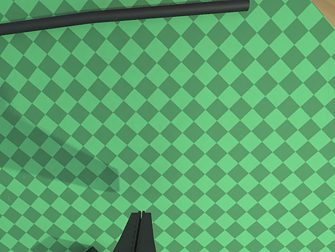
Input: Tell me the distance between the camera and the surface at (131,186). A rough figure will do.
Output: roughly 12 cm
Input: Can you estimate how far the surface at (33,200) is from the surface at (75,167)? A rough figure will do.
Output: roughly 3 cm
Input: Say the depth of the surface at (162,133). A rough figure will do.
Output: roughly 11 cm
Input: camera to the surface at (321,202) distance pls
A rough figure will do.
Output: roughly 12 cm
Input: Checking: how far is the surface at (27,137) from my camera right now? A rough figure will do.
Output: roughly 11 cm
Input: From this vantage point, how far off is the surface at (33,200)? A rough figure will do.
Output: roughly 12 cm
